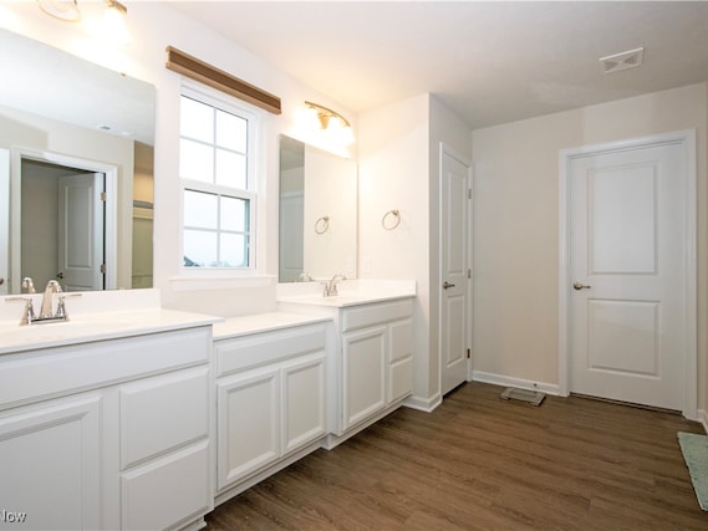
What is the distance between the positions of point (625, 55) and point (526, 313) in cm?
205

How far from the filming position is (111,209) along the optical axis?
1.77 metres

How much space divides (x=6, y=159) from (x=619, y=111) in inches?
153

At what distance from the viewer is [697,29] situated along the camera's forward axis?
210cm

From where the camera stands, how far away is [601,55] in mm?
2353

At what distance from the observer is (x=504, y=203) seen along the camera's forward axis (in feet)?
11.7

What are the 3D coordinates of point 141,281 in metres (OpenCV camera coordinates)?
(-1.04, 0.08, 1.86)

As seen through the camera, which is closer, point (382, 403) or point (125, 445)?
point (125, 445)

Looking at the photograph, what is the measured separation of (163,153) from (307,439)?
170 cm

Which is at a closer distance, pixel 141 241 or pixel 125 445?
pixel 125 445

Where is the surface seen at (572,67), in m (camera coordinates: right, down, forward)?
(1.45, -1.31, 2.51)

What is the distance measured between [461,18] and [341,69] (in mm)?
841

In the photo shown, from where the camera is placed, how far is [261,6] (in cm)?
195

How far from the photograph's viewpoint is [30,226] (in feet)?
5.05

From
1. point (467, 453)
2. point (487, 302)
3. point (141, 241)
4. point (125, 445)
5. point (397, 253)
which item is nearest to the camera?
point (125, 445)

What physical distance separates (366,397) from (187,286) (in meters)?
1.29

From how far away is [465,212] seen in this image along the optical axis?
141 inches

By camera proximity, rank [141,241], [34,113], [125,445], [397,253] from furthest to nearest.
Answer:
[397,253] > [141,241] > [34,113] > [125,445]

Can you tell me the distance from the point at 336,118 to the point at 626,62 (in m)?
1.95

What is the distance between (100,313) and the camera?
170 centimetres

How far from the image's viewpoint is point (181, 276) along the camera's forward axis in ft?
6.67

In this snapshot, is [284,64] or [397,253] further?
[397,253]

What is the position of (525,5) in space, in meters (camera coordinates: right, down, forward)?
(0.87, -1.31, 1.91)
